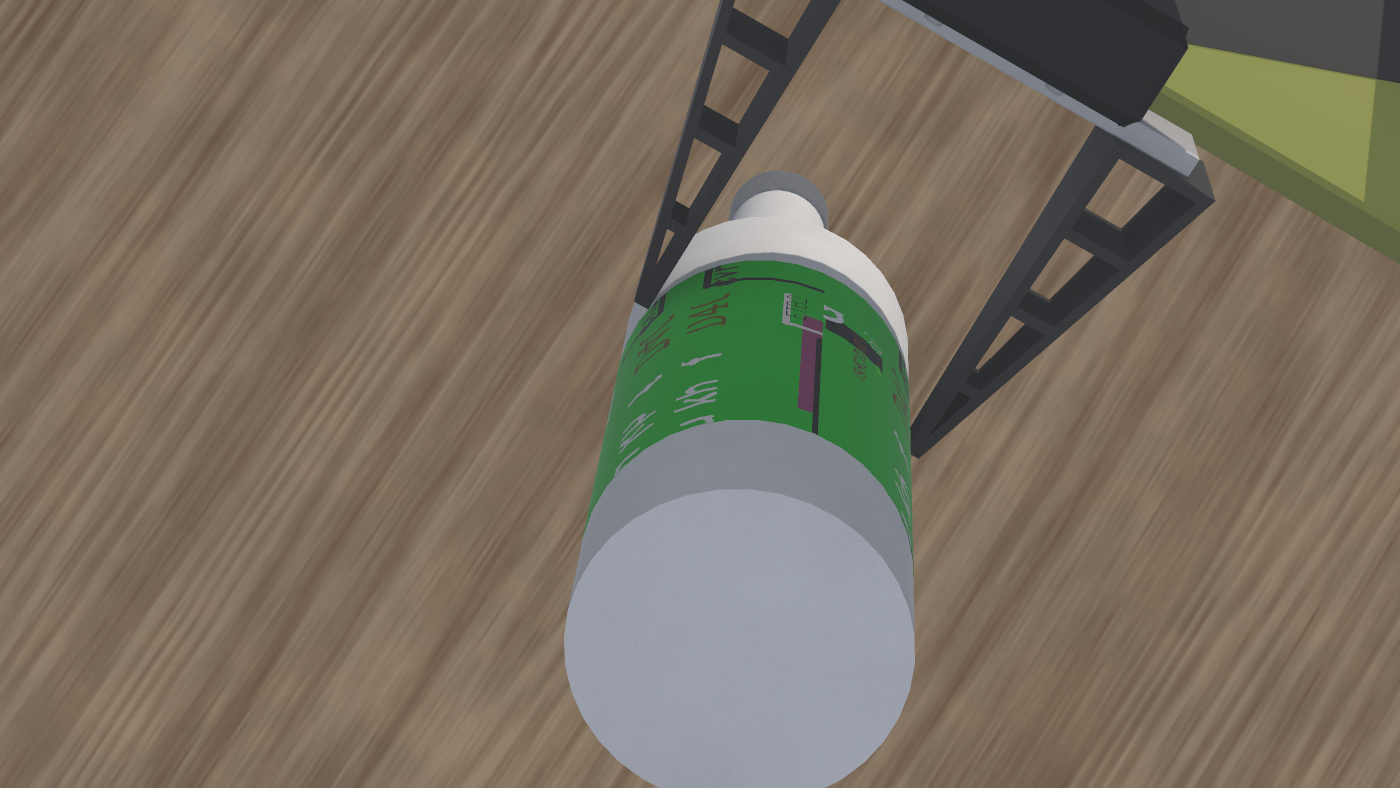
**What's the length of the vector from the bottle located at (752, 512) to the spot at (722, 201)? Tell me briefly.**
Looks like 1.08 metres.

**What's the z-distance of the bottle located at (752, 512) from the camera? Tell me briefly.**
Estimated at 0.70 metres.

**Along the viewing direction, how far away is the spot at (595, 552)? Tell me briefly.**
The depth is 0.70 metres.

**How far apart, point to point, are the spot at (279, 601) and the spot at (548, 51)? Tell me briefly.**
Around 0.34 metres.

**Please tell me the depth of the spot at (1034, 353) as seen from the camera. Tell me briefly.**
The camera is 0.83 metres from the spot at (1034, 353).

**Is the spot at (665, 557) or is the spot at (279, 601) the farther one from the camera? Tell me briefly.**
The spot at (279, 601), it's more distant.

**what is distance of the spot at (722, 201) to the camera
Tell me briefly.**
Close to 1.77 metres.

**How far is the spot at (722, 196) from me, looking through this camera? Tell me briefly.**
Roughly 1.77 metres.

